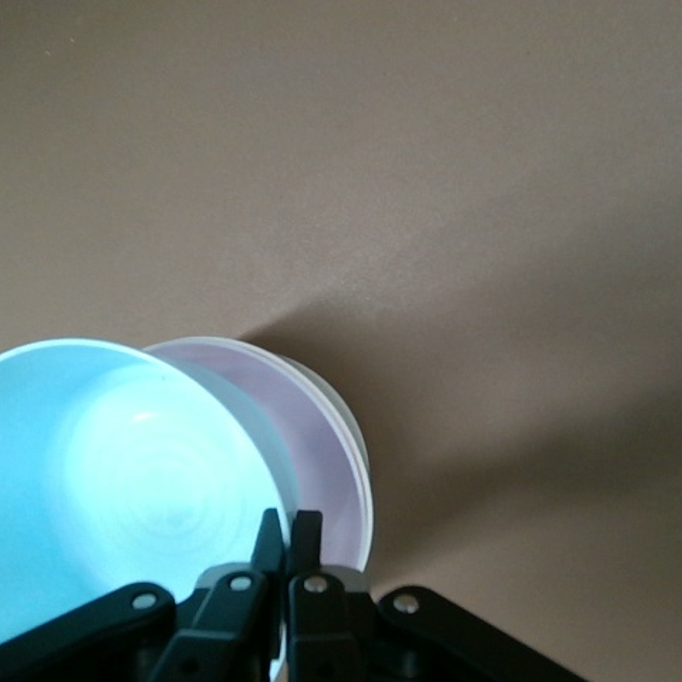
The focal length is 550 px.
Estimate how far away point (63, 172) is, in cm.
25.9
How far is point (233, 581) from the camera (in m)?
0.117
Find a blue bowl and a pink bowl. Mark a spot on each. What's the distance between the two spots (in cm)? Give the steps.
Blue bowl: pixel (87, 485), depth ≈ 19.4 cm
Pink bowl: pixel (317, 448), depth ≈ 22.1 cm
Gap across the image ≈ 8.1 cm
Depth gap = 22.1 − 19.4 = 2.7 cm
Distance = √(gap across the image² + depth gap²) = √(8.1² + 2.7²) = 8.5 cm
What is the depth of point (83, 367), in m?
0.172
